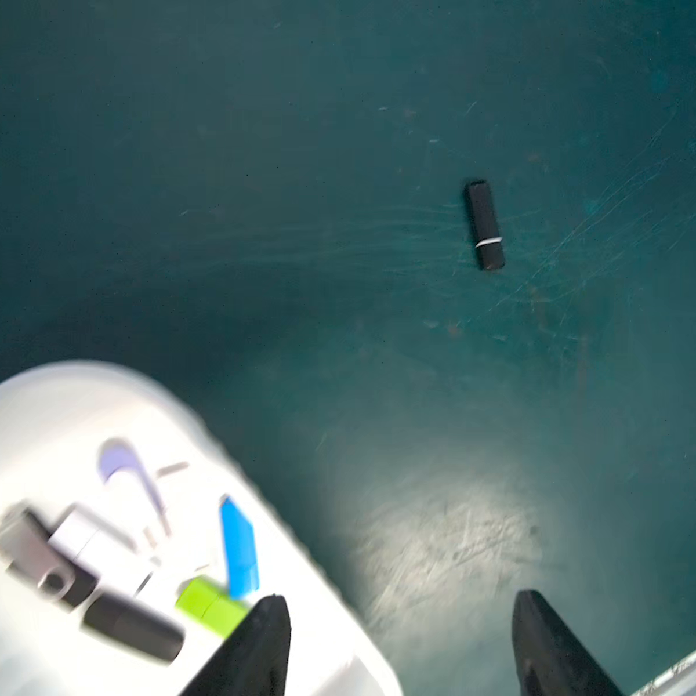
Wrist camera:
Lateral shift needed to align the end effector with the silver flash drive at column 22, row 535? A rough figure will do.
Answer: left by 8 inches
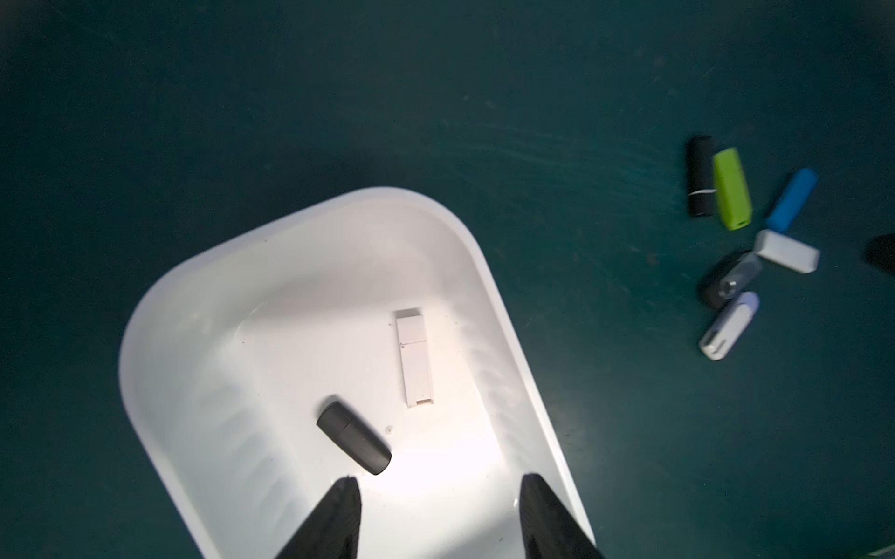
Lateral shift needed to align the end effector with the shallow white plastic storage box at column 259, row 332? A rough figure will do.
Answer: left by 4 inches
